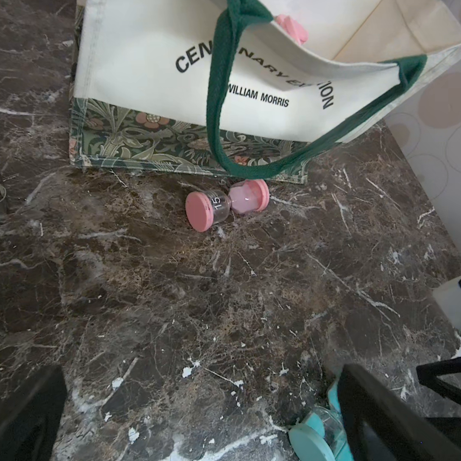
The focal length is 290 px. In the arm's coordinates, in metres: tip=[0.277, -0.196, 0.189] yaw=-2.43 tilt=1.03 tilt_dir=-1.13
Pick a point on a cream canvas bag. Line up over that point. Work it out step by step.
Cream canvas bag: at (158, 63)
Going straight down, the gripper lands at: (113, 385)
Offset right in the picture ≈ -0.017 m (measured parallel to the ground, though from here the point appears right of the landing spot)
Offset up in the picture ≈ 0.211 m
Picture right, in the arm's axes = (cos(yaw), sin(yaw)) = (cos(-2.43), sin(-2.43)) = (-0.757, -0.653)
Picture up, in the arm's axes = (-sin(yaw), cos(yaw)) = (0.653, -0.757)
Move = offset right * picture right + offset up * picture up = -0.017 * (-0.757, -0.653) + 0.211 * (0.653, -0.757) = (0.151, -0.149) m
Target = tip + move = (0.277, -0.196) + (0.151, -0.149) = (0.428, -0.345) m
Distance to move = sqrt(0.151^2 + (-0.149)^2) = 0.212 m
Lined up before the move (within 0.02 m)? 0.212 >= 0.02, so no
